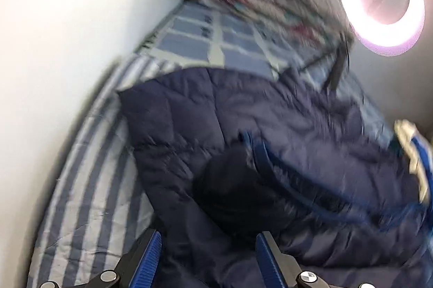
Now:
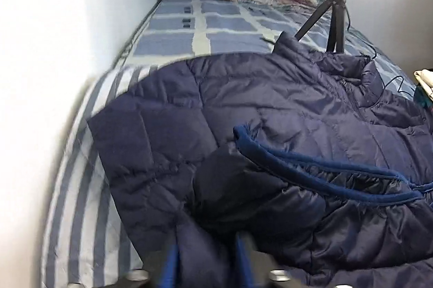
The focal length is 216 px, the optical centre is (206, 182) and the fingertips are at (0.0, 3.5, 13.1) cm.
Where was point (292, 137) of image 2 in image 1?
[281, 149]
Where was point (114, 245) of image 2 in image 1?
[125, 199]
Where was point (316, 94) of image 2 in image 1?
[304, 122]
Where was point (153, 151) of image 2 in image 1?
[175, 131]
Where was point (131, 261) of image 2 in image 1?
[140, 215]
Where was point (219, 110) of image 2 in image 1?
[228, 114]
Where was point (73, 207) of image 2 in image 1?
[92, 160]
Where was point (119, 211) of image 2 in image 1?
[140, 170]
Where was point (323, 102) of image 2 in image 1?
[308, 129]
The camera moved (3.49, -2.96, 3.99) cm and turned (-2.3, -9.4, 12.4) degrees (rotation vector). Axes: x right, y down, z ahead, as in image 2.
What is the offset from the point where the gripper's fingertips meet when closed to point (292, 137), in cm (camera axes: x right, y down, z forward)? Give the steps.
Match in image 1: (281, 149)
Lens distortion: too large to triangulate
Depth by eye ≈ 19.0 cm
Right of the camera ≈ 8.2 cm
Down from the camera ≈ -4.3 cm
From the fingertips = (right, down, depth) − fingertips = (8.2, -4.3, 19.0) − (0.0, 3.5, 13.1) = (8.2, -7.8, 5.9) cm
Between the fingers? no
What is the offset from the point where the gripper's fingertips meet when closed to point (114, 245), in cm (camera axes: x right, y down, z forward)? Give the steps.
Match in image 1: (125, 199)
Lens distortion: too large to triangulate
Depth by eye ≈ 14.7 cm
Right of the camera ≈ -6.9 cm
Down from the camera ≈ 4.8 cm
From the fingertips = (right, down, depth) − fingertips = (-6.9, 4.8, 14.7) − (0.0, 3.5, 13.1) = (-6.9, 1.3, 1.6) cm
Between the fingers? no
